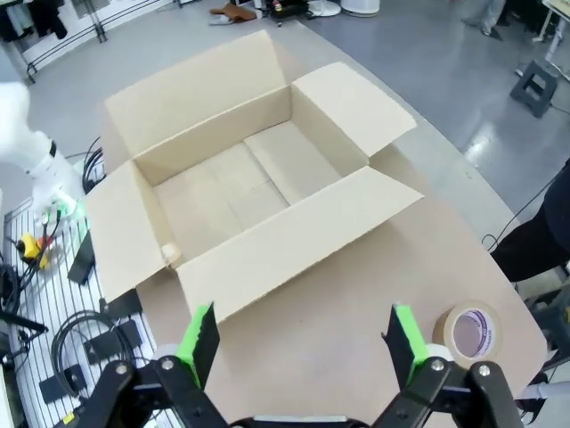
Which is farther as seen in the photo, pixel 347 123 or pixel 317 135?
pixel 317 135

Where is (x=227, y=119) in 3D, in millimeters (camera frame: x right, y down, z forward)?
(-115, -203, 602)

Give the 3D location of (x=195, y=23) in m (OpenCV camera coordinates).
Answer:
(-0.925, -2.046, 2.738)

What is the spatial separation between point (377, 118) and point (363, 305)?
1.059 ft

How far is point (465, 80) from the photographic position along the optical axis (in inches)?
84.01

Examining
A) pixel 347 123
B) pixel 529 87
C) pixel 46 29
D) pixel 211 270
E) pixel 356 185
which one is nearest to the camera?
pixel 211 270

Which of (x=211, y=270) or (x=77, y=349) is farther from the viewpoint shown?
(x=77, y=349)

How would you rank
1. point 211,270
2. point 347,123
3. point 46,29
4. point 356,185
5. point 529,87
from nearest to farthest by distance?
point 211,270, point 356,185, point 347,123, point 529,87, point 46,29

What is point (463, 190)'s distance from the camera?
5.323 ft

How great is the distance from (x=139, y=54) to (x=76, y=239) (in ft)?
8.358

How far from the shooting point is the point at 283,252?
1.322 feet

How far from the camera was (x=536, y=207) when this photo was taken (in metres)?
1.541

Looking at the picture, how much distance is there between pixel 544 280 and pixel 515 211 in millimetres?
447

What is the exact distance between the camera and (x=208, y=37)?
8.354ft

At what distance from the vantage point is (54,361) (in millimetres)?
559

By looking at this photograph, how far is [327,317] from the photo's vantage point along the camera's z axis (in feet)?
1.599

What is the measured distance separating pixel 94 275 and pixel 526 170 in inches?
93.39

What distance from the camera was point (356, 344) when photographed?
18.22 inches

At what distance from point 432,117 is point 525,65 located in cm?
180.5

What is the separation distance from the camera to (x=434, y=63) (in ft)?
7.352

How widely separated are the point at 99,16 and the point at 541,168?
4632mm

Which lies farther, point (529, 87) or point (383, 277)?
point (529, 87)

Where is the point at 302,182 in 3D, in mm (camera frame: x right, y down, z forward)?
(33, -78, 612)
